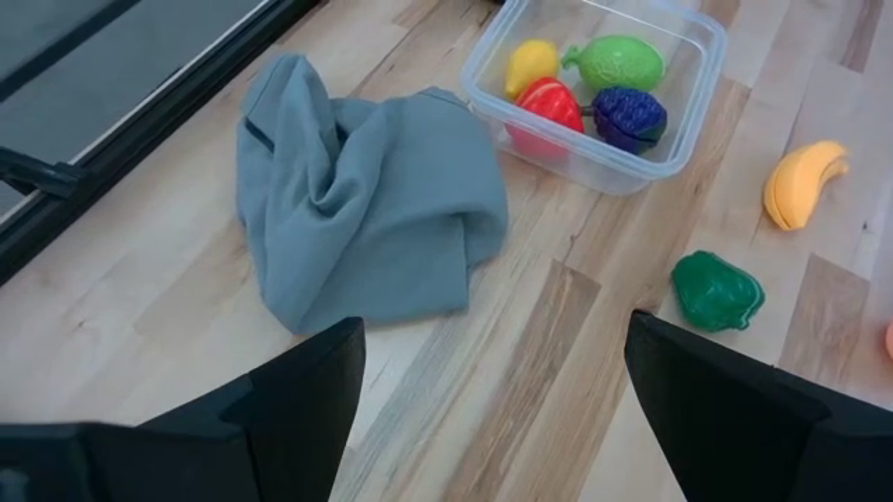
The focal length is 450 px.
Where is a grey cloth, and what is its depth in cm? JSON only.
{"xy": [370, 188], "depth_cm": 28.2}
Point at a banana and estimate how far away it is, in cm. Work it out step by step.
Pixel: (814, 165)
Opposite edges: (780, 162), (819, 193)
Size in the image = sqrt((819 - 780)^2 + (193 - 162)^2) = 50 px
Real size ≈ 3.7 cm
Depth = focal length * real size / size in the image = 450 * 3.7 / 50 = 33.3 cm
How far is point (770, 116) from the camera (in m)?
0.41
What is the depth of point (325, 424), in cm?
8.2
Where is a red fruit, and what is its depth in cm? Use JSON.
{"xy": [547, 99], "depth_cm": 33.6}
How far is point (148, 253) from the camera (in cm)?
32.5
